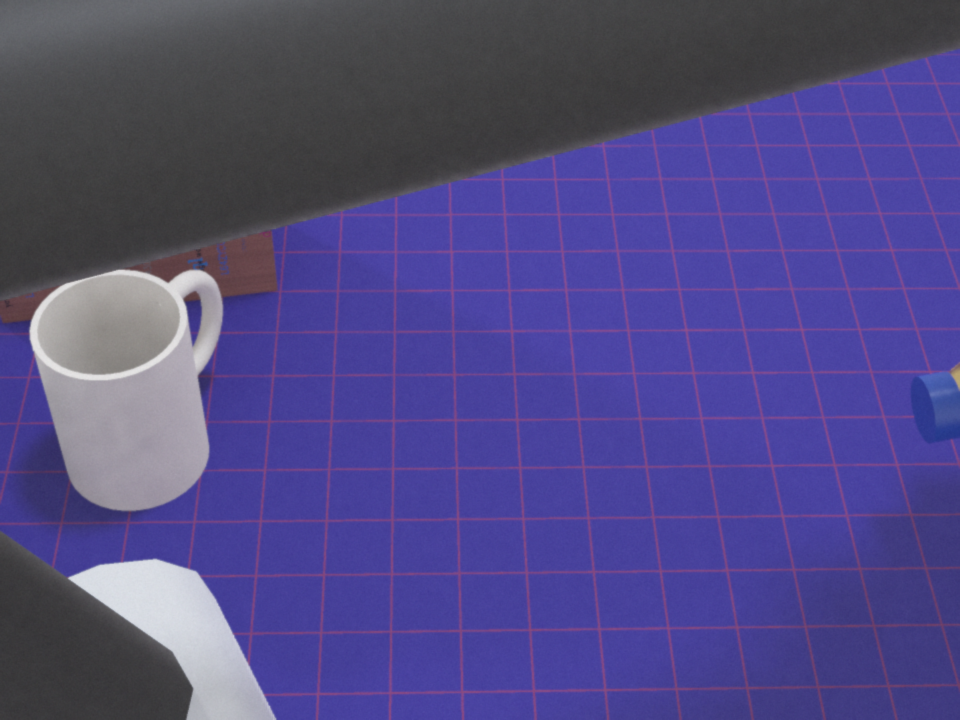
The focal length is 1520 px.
whats closer to the camera the point at <0, 25> or the mug located at <141, 409>
Answer in a sentence. Answer: Of the point at <0, 25> and the mug located at <141, 409>, nearest the camera position is the point at <0, 25>.
If you measured straight from the point at <0, 25> to the mug located at <141, 409> with a ruler, what would you get? Answer in a sentence. Answer: As the crow flies, the point at <0, 25> to the mug located at <141, 409> is 400 mm.
The point at <227, 294> or the point at <285, 192>: which one is farther away from the camera? Answer in a sentence. Answer: As for the point at <227, 294> and the point at <285, 192>, the farther away is the point at <227, 294>.
Measure the straight-line distance from the point at <893, 548> to the point at <247, 536>. Answer in a sentence. Answer: The Euclidean distance from the point at <893, 548> to the point at <247, 536> measures 304 mm.
Depth of the point at <131, 290> from the viewer? Answer in a sentence. Answer: Looking through the camera, the point at <131, 290> is about 705 mm away.
What distance is the point at <247, 536> from the camera at? Tell me briefly. Answer: The scene depth at the point at <247, 536> is 711 mm.
Range to the point at <770, 574>? Tell me briefly. Answer: The depth of the point at <770, 574> is 703 mm.
How far away from the viewer does the point at <893, 548> sit? Answer in a sentence. Answer: In this image, the depth of the point at <893, 548> is roughly 715 mm.
